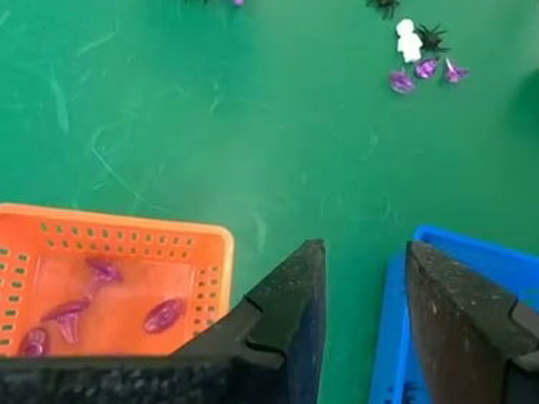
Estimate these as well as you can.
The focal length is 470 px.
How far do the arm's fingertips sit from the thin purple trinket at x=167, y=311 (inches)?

7.8 in

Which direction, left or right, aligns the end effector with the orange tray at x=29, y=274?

Left

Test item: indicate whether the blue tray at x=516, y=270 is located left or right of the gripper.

Right

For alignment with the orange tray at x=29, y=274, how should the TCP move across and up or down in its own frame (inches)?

6.6 in to the left; 3.0 in down

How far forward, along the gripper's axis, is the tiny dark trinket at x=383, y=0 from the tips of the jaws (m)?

0.325 m

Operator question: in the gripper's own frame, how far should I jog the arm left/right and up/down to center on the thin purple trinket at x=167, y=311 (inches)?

4.0 in to the left; 4.3 in down

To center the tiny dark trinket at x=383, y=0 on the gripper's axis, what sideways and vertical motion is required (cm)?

3.8 cm to the right; 6.4 cm up

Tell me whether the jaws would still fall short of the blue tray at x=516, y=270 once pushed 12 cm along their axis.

Yes

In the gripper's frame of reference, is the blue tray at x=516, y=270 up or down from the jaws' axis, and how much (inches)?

4.3 in down

